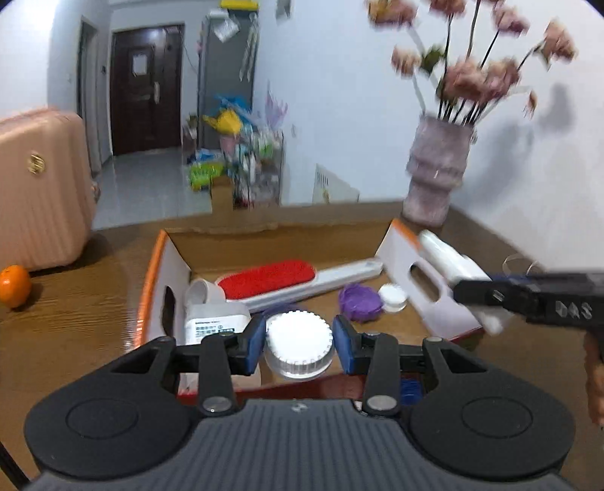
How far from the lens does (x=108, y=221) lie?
2040mm

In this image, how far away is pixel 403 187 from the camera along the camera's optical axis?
0.974 metres

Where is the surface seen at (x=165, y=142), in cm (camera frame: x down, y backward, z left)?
(-180.8, -399.7, 221.5)

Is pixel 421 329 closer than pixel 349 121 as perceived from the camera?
Yes

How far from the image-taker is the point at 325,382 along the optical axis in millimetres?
188

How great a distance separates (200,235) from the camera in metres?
0.348

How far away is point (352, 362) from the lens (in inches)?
3.85

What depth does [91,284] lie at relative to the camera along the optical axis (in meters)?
0.325

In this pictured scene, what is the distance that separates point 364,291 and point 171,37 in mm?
4811

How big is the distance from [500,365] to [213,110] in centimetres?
290.4

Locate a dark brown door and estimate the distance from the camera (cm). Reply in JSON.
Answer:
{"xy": [145, 89], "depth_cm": 338.1}

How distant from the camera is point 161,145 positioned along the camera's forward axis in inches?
157.33

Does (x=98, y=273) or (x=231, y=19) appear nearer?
(x=98, y=273)

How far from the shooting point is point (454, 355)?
8.5cm

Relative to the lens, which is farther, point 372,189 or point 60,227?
point 372,189

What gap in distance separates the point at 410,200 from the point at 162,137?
4522 mm

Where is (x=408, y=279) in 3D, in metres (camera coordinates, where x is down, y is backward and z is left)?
(0.038, -0.373, -0.150)

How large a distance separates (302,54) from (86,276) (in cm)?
179.7
